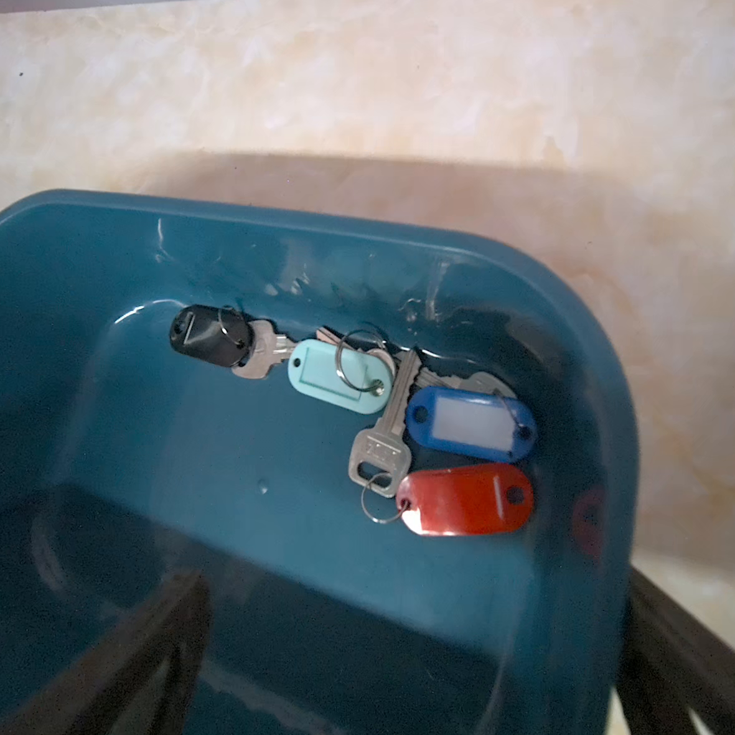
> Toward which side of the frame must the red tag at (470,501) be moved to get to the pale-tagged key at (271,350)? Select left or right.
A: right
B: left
B
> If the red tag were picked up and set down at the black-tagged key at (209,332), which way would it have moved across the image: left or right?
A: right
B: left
B
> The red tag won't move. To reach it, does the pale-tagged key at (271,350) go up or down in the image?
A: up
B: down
B
